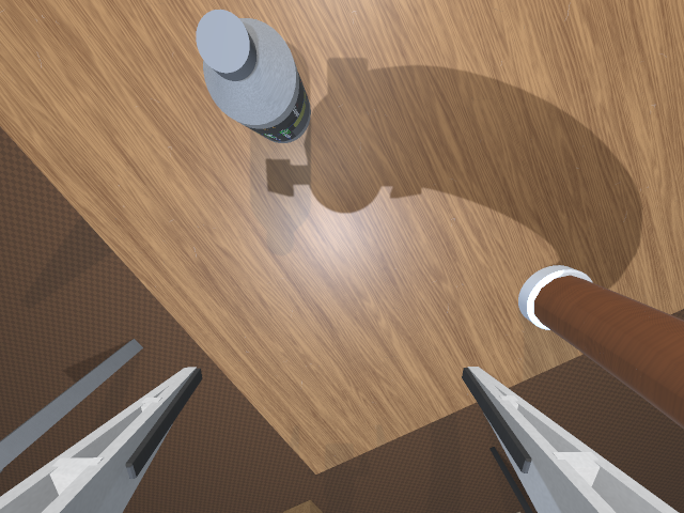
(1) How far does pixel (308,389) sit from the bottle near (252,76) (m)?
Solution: 0.402 meters or so.
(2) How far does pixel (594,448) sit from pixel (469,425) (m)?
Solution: 0.811 meters or so.
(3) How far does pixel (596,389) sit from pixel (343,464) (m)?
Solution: 1.507 meters or so.
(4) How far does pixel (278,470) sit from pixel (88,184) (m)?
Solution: 1.884 meters or so.
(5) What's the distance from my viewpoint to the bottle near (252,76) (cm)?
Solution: About 16.4 centimeters.
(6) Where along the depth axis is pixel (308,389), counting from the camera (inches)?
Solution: Its depth is about 15.8 inches.
